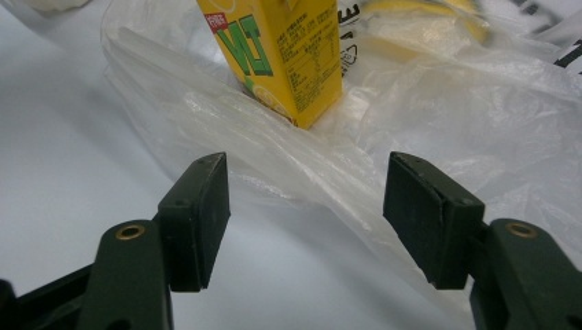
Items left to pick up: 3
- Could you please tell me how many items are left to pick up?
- 3 items
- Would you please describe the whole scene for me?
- Two black gripper fingers reach in from the bottom over a plain white surface. Ahead of them, a yellow carton with green lettering stands by a crumpled, translucent plastic bag. Something else yellow can be partly seen near the top right.
- Depth reading at the point at 170,213?
- It's 6.9 cm away.
- Checking: how far is the bag at 330,171 from my camera right now?
- The bag at 330,171 sits about 17.5 cm away.
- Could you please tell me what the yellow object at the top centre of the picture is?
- A drink carton
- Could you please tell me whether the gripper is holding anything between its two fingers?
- No, the gripper's fingers are open and not holding anything.
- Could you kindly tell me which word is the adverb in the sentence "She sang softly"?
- Softly
